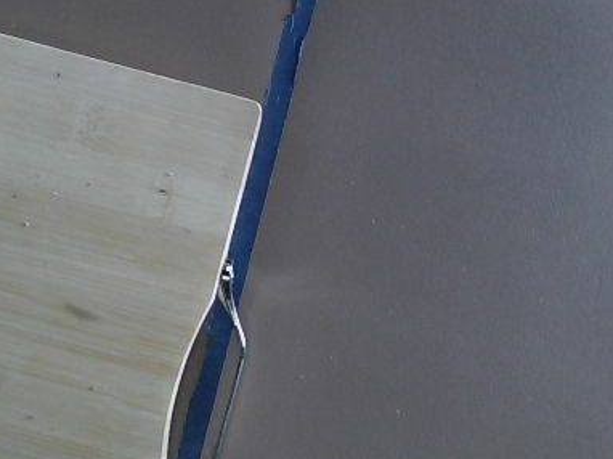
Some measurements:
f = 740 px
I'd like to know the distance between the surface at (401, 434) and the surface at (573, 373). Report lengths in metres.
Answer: 0.076
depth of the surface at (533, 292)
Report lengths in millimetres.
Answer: 317
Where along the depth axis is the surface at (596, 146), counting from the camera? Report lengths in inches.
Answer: 12.4
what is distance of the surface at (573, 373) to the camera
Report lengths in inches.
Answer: 12.6
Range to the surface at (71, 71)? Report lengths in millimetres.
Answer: 291
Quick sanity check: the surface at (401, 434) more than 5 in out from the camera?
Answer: yep
